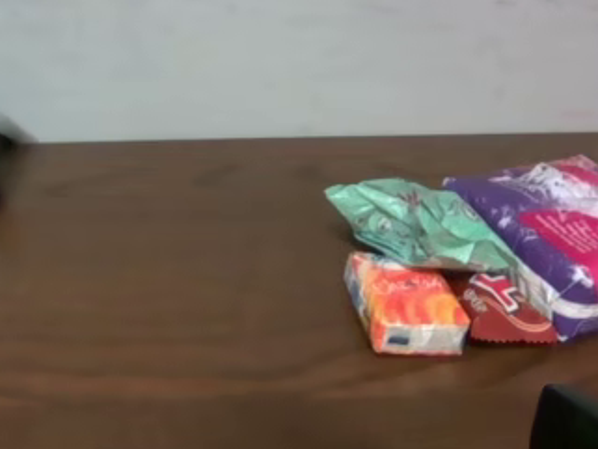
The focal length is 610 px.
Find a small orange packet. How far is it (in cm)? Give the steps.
Position in the image: (414, 317)
Endpoints: (355, 301), (461, 307)
Apparent span = √((461 − 355)² + (307 − 301)²) = 106 px
True span ≈ 5.9 cm
Distance = focal length × true span ÷ apparent span = 610 × 5.9 ÷ 106 = 34.0 cm
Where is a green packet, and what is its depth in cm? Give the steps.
Position in the image: (414, 222)
Endpoints: (332, 204), (509, 248)
Apparent span = √((509 − 332)² + (248 − 204)²) = 182 px
True span ≈ 10.9 cm
Distance = focal length × true span ÷ apparent span = 610 × 10.9 ÷ 182 = 36.5 cm
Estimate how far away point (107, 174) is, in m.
0.550
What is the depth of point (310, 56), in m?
0.572
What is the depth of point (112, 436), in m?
0.301
